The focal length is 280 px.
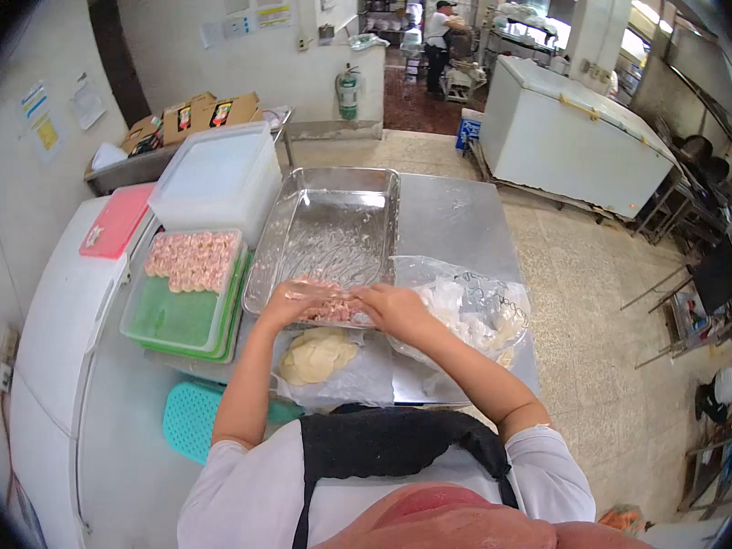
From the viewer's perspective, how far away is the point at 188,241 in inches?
23.65

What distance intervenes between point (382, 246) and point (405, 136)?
7.092ft

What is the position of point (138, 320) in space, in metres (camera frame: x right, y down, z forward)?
(-0.569, 0.111, 0.524)

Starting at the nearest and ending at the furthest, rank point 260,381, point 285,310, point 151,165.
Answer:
point 260,381, point 285,310, point 151,165

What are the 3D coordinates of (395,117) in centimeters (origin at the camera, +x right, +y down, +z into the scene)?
(32.8, -180.4, 287.1)

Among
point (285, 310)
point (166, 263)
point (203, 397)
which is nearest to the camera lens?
point (285, 310)

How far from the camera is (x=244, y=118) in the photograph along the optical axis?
0.858m

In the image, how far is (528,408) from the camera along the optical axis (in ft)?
1.089

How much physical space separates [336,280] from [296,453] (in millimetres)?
463

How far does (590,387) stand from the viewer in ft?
4.175

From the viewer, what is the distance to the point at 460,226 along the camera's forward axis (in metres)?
0.766

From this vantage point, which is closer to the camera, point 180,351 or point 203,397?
point 180,351

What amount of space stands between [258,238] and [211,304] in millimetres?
209

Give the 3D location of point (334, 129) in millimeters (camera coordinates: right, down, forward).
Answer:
(-279, -1278, 2241)

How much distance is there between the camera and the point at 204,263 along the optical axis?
0.569 meters

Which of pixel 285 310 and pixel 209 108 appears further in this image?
pixel 209 108

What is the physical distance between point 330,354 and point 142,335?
471mm

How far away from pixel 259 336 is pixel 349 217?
1.527 feet

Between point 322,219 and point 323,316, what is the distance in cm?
31.7

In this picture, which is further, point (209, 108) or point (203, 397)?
point (209, 108)

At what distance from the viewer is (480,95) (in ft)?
10.173

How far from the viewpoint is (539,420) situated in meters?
0.313

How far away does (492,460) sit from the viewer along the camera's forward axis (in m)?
0.217
